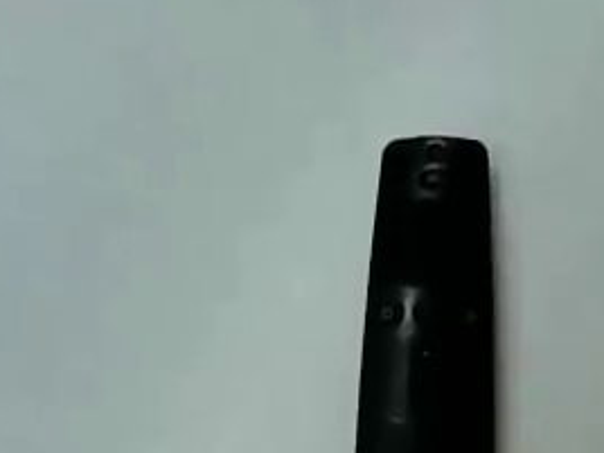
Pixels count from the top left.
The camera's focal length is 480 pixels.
What distance is there between the black remote at (427, 375) and the point at (598, 19) in cm?
Answer:
21.5
I'd like the distance from the camera to the point at (312, 212). Give it in cm.
Answer:
17.6
How far does the black remote at (427, 375) lie from the point of view of this shot in cm?
Answer:
11.0
How far is the point at (598, 19) from where the picture was taken in cm?
Answer:
20.2
Check if the white table at (136, 285) is closer to camera than the point at (109, 427).
Answer:
No
Measure the point at (138, 404) to the white table at (136, 285), straight line. Give it in cm.
Answer:
4.7
what is distance of the point at (409, 14) to the camera
Give it in cm.
Answer:
23.0
Checking: how far is the point at (138, 404) from my camera right now in cm?
Answer:
15.6
